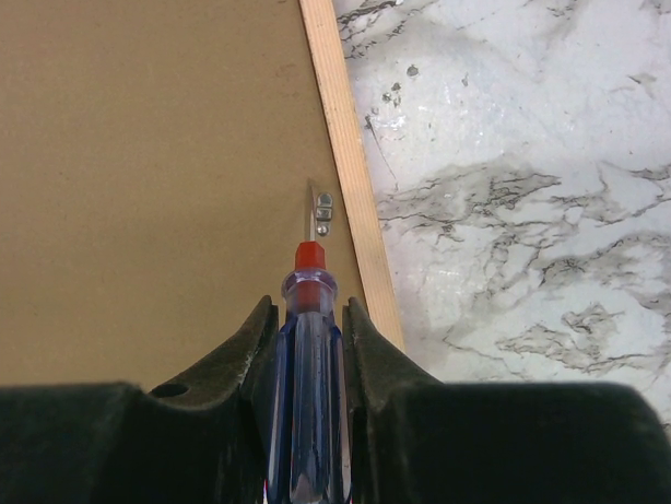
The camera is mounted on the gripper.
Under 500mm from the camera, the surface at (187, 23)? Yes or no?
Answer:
yes
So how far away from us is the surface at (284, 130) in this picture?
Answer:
223mm
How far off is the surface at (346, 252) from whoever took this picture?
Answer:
235mm
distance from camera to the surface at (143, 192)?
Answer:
228mm
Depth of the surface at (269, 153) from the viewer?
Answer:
225mm
